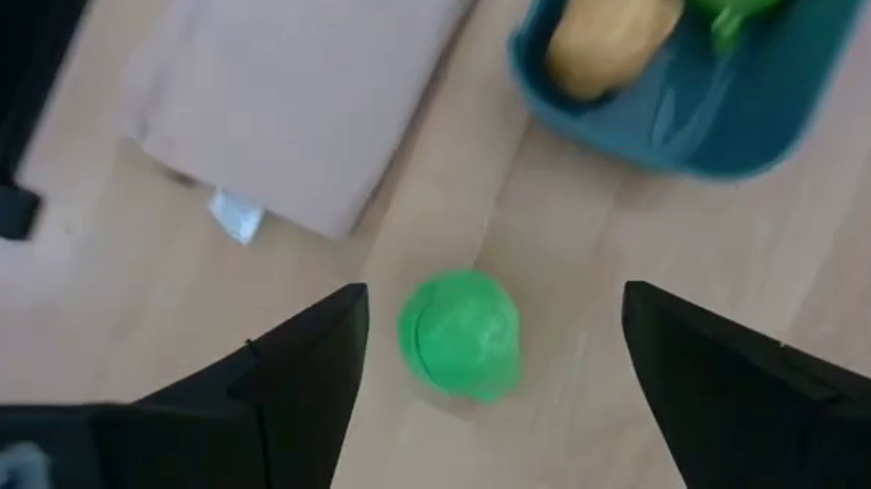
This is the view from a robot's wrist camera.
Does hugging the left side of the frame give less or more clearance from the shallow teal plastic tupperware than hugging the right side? More.
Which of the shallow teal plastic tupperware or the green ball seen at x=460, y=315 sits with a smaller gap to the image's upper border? The shallow teal plastic tupperware.
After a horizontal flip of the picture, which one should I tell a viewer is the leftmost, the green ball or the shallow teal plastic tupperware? The shallow teal plastic tupperware.
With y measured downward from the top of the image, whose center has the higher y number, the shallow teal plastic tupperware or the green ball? The green ball.
